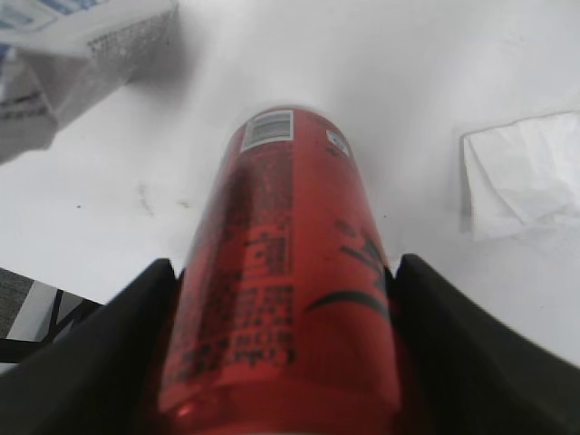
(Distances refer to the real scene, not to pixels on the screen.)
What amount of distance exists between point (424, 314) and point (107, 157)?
0.498ft

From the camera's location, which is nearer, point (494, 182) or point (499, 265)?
point (494, 182)

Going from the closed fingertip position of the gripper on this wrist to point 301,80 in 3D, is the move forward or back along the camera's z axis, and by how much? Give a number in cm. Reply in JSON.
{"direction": "forward", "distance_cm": 5.2}

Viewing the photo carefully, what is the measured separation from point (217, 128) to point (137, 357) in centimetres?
11.3

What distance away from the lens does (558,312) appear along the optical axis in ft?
0.724

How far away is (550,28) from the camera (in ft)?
0.525

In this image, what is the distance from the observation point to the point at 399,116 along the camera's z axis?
17.8 cm

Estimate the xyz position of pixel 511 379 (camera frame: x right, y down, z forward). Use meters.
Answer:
(0.033, 0.027, 0.067)

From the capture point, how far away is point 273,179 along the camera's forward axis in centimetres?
11.6

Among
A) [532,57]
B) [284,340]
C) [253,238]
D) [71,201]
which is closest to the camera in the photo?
[284,340]

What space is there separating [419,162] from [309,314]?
125mm

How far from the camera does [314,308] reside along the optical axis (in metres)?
0.079

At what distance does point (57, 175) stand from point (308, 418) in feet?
0.575

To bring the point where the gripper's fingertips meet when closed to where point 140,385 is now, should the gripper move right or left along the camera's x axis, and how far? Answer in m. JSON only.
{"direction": "left", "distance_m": 0.029}

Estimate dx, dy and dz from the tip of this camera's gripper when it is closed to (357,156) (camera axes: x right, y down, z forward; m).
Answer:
(0.029, -0.044, 0.066)

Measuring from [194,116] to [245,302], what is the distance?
0.119 metres

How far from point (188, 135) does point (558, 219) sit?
0.502 ft

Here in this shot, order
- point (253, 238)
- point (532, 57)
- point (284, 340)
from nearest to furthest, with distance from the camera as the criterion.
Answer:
point (284, 340) → point (253, 238) → point (532, 57)

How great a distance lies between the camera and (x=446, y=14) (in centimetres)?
16.0

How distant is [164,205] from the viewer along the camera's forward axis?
203 mm

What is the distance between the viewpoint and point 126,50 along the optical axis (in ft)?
0.392

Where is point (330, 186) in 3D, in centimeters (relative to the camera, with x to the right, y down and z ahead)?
(1.0, -0.4, 11.9)

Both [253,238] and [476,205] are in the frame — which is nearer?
[253,238]

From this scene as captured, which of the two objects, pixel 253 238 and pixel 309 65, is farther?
pixel 309 65

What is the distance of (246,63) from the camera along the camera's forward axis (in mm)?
171

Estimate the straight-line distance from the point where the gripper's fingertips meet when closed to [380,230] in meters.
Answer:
0.093

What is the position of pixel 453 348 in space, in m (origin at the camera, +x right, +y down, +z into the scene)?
(0.029, 0.027, 0.082)
